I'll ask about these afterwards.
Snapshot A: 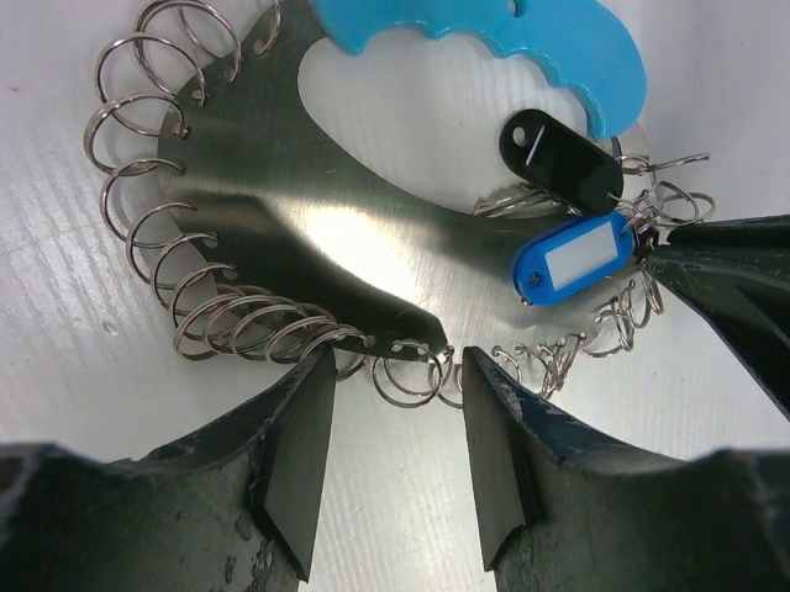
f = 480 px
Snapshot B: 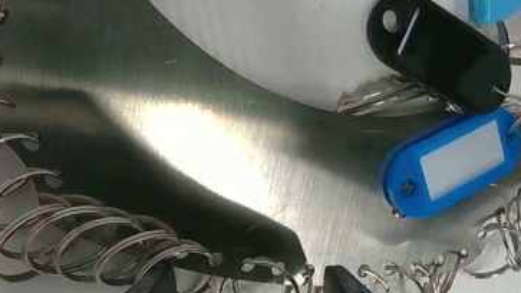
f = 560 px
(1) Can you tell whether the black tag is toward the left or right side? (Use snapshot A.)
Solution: Right
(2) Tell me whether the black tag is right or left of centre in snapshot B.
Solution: Right
